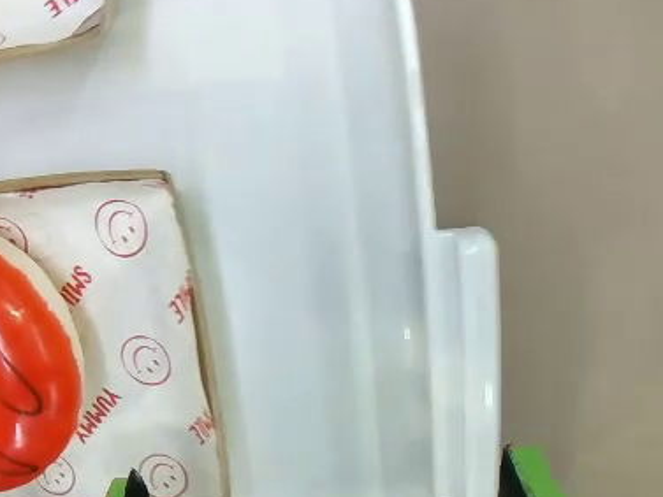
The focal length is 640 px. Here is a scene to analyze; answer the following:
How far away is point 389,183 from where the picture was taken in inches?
6.89

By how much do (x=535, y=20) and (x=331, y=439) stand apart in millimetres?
143

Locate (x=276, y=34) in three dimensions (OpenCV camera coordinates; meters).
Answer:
(-0.014, -0.060, 0.170)

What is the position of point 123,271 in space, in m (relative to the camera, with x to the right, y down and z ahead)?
(-0.062, 0.006, 0.183)

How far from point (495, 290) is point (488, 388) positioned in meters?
0.029

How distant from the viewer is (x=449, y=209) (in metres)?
0.188

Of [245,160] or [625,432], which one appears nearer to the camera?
[245,160]

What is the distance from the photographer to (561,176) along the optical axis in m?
0.184

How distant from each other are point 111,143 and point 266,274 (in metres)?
0.060

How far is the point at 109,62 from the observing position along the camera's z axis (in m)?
0.173

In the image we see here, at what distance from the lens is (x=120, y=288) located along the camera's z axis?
0.186 meters

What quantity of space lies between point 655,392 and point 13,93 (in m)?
0.233

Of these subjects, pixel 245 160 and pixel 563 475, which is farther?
pixel 563 475

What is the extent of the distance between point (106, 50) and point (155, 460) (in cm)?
13.4

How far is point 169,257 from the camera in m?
0.179

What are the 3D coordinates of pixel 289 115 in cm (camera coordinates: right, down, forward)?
(-1.1, -3.7, 17.5)

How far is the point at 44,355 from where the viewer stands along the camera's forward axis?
16.4cm

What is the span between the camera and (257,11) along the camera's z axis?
169 mm

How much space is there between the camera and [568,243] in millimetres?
189

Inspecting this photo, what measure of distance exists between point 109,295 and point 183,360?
31 millimetres
